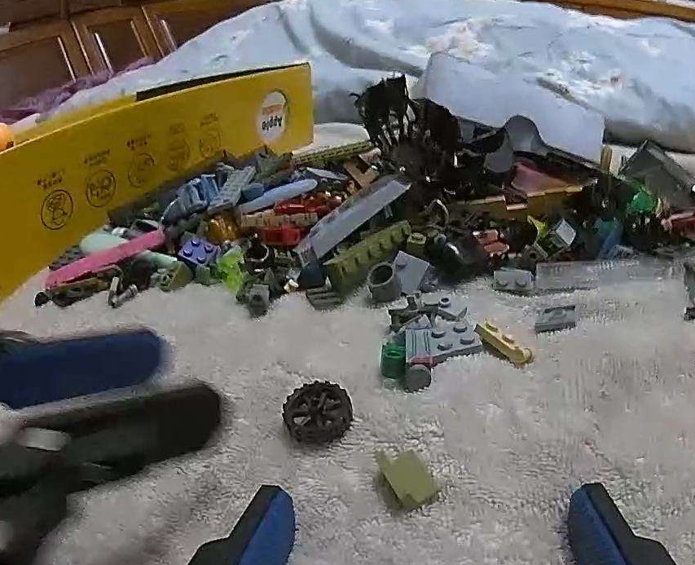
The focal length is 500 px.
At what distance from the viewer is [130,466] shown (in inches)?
3.76

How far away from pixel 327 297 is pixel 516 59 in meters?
0.518

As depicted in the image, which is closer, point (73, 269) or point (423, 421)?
point (423, 421)

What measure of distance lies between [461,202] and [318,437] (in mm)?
153

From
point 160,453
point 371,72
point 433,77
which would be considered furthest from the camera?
point 371,72

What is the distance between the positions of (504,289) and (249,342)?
10.5 centimetres

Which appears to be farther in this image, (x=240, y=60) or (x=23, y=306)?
(x=240, y=60)

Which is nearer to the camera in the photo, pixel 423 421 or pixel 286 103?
pixel 423 421

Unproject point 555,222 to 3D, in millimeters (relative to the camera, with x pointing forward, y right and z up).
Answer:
(209, 92, 29)

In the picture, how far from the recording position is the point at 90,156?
30.9 centimetres

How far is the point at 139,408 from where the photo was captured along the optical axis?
104 millimetres

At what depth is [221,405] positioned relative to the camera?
0.387ft

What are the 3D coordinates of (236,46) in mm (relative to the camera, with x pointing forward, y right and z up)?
(919, -237, 479)

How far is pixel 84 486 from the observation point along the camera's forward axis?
8.5 cm

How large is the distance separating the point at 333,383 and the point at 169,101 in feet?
1.013

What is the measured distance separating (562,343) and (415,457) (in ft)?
0.239

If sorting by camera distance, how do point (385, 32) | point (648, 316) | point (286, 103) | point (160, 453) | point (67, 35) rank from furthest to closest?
point (67, 35) > point (385, 32) > point (286, 103) > point (648, 316) > point (160, 453)

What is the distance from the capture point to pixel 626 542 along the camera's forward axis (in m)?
0.075

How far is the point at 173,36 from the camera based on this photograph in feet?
4.532

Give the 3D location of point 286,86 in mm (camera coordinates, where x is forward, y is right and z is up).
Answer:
(498, -69, 207)

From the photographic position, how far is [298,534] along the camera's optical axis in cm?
10.9

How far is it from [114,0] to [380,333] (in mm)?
1576

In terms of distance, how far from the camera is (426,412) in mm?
141
